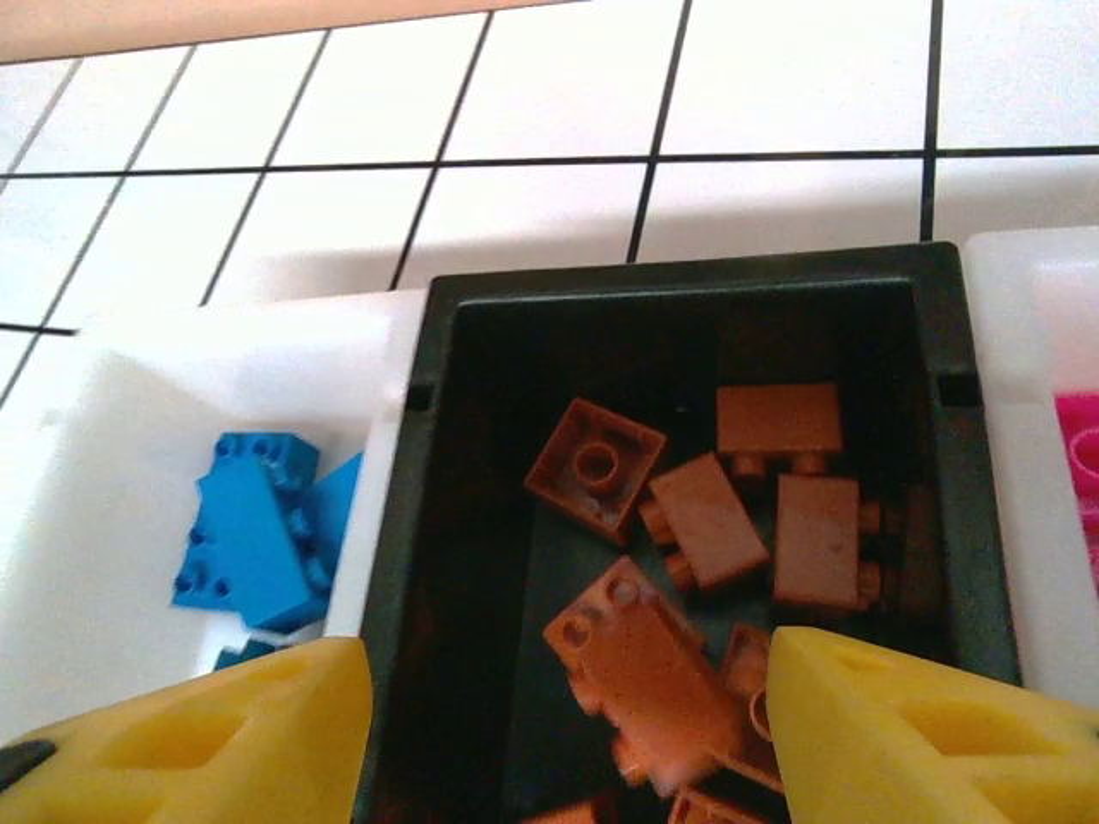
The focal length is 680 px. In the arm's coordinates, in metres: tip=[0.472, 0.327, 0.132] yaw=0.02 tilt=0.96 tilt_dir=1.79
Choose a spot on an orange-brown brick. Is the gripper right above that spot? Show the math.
Orange-brown brick: pixel (644, 660)
Spot straight below the gripper: (655, 708)
Offset right in the image ≈ -0.002 m
Offset up in the image ≈ 0.011 m
Image right, in the arm's axes = (cos(yaw), sin(yaw)) = (cos(0.02), sin(0.02)) = (1.000, 0.020)
Image up, in the arm's axes = (-sin(yaw), cos(yaw)) = (-0.020, 1.000)
Move = offset right × image right + offset up × image up = -0.002 × (1.000, 0.020) + 0.011 × (-0.020, 1.000) = (-0.002, 0.011) m
Target = tip + move = (0.472, 0.327) + (-0.002, 0.011) = (0.470, 0.338) m
Distance to move = √((-0.002)² + 0.011²) = 0.011 m
Lined up (within 0.02 m)? 0.011 < 0.02, so yes
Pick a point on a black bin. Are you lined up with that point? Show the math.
Black bin: pixel (687, 284)
Spot straight below the gripper: (655, 708)
Offset right in the image ≈ 0.023 m
Offset up in the image ≈ 0.085 m
Image right, in the arm's axes = (cos(yaw), sin(yaw)) = (cos(0.02), sin(0.02)) = (1.000, 0.020)
Image up, in the arm's axes = (-sin(yaw), cos(yaw)) = (-0.020, 1.000)
Move = offset right × image right + offset up × image up = 0.023 × (1.000, 0.020) + 0.085 × (-0.020, 1.000) = (0.021, 0.085) m
Target = tip + move = (0.472, 0.327) + (0.021, 0.085) = (0.493, 0.412) m
Distance to move = √(0.021² + 0.085²) = 0.088 m
Lined up (within 0.02 m)? 0.088 ≥ 0.02, so no
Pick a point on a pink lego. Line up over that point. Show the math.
Pink lego: pixel (1082, 454)
Spot straight below the gripper: (655, 708)
Offset right in the image ≈ 0.110 m
Offset up in the image ≈ 0.055 m
Image right, in the arm's axes = (cos(yaw), sin(yaw)) = (cos(0.02), sin(0.02)) = (1.000, 0.020)
Image up, in the arm's axes = (-sin(yaw), cos(yaw)) = (-0.020, 1.000)
Move = offset right × image right + offset up × image up = 0.110 × (1.000, 0.020) + 0.055 × (-0.020, 1.000) = (0.109, 0.057) m
Target = tip + move = (0.472, 0.327) + (0.109, 0.057) = (0.581, 0.384) m
Distance to move = √(0.109² + 0.057²) = 0.123 m
Lined up already (within 0.02 m)? 0.123 ≥ 0.02, so no
